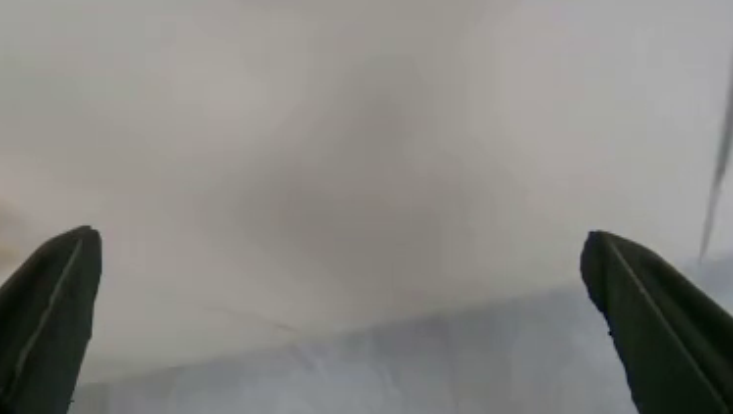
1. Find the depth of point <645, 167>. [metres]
0.329 metres.
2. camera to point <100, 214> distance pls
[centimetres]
28.3 centimetres.
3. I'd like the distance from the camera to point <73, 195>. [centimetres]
26.1 centimetres.
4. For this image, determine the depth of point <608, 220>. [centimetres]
39.2 centimetres.
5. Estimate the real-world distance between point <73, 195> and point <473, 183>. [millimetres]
182 millimetres.
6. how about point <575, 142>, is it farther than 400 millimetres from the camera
No.
